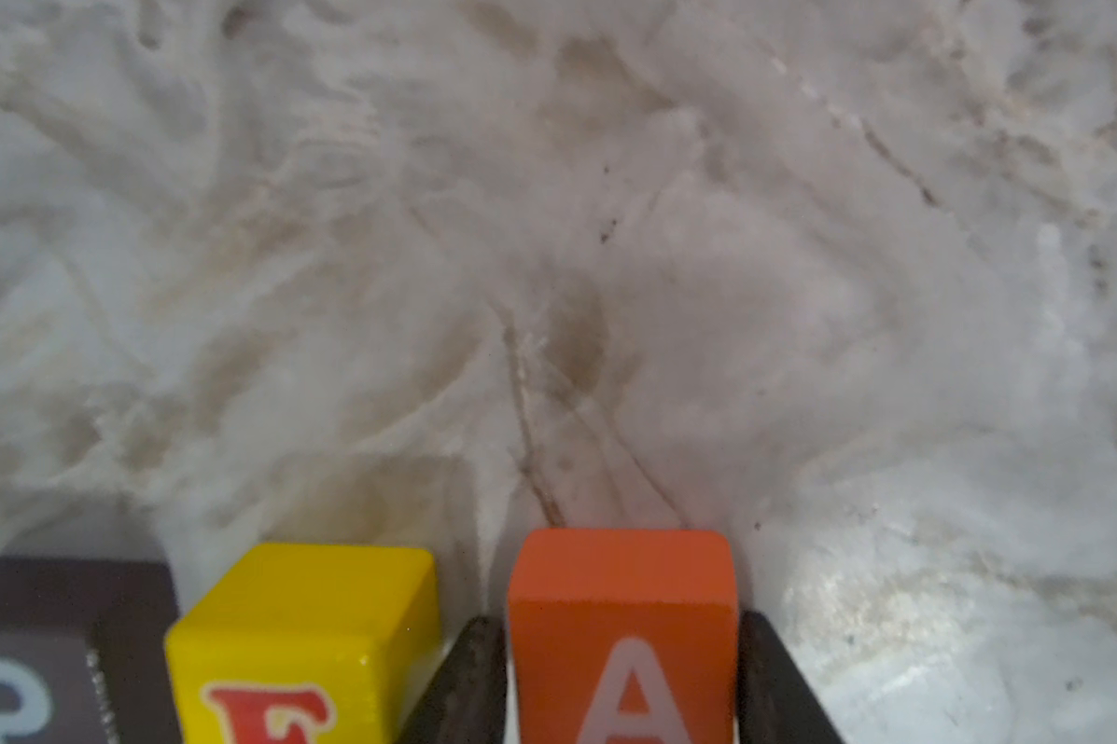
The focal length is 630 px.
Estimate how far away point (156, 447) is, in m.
0.095
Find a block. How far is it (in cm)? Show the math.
Location: (626, 662)
Edge pixels: (514, 661), (735, 665)
Apparent size = √((735 − 514)² + (665 − 661)²) = 221 px
Actual size ≈ 2.9 cm
Distance from the camera = focal length × actual size ÷ apparent size = 630 × 2.9 ÷ 221 = 8.3 cm
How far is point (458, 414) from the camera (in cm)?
9.0
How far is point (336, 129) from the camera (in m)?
0.082
